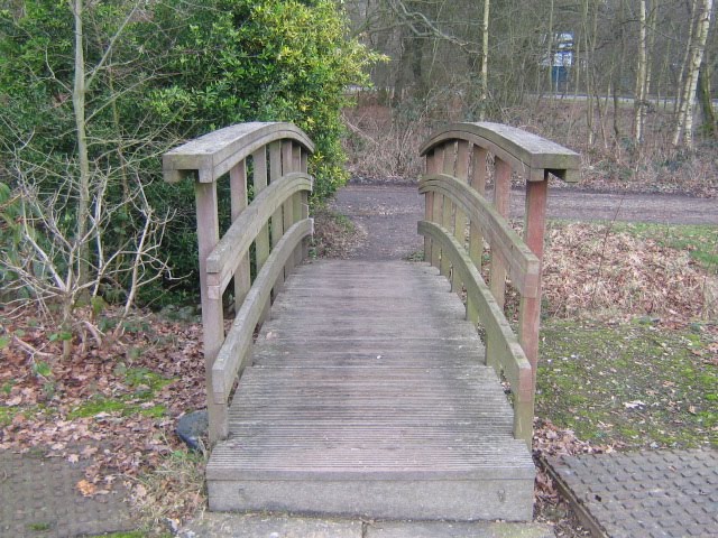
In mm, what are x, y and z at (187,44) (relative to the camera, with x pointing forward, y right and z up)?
(6336, -1487, 1955)

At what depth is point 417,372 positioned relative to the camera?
3.97 meters

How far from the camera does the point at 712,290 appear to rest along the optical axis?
294 inches

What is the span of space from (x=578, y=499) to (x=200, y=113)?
4.69 m

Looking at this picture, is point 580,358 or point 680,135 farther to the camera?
point 680,135

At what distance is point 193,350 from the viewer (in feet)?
16.7

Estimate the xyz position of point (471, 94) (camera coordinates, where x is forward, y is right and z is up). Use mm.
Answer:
(16562, 2561, 3963)

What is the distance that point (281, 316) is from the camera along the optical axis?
4918 mm

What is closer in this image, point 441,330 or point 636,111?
point 441,330

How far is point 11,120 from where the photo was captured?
20.1ft

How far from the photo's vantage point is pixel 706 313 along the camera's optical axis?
7.12 metres

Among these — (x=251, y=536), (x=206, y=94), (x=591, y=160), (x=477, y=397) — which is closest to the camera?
(x=251, y=536)

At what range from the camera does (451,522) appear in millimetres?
3002

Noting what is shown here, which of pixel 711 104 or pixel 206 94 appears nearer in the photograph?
pixel 206 94

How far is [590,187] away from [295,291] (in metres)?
9.80

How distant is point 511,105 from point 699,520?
14789mm

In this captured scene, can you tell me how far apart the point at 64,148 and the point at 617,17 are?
14.5 metres

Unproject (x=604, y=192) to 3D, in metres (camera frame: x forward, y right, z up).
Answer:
(13.59, 4.57, 1.43)

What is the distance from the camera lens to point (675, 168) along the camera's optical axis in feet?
48.4

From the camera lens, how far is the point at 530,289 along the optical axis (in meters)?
3.19

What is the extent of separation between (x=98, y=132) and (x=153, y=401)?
305 centimetres

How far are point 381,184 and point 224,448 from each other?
11695 mm

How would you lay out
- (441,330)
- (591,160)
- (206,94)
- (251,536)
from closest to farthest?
(251,536), (441,330), (206,94), (591,160)
